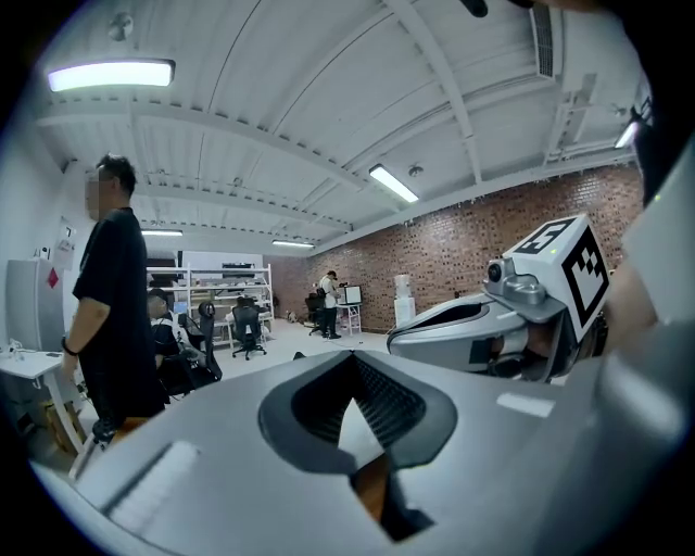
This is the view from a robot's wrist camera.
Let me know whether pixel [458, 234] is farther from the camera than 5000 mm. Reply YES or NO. NO
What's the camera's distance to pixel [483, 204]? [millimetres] ~2246 mm
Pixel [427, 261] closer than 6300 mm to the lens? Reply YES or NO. YES
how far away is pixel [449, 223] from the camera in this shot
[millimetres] ~2668 mm
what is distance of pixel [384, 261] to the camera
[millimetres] ~3559 mm
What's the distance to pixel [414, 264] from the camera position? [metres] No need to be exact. ~3.10 m
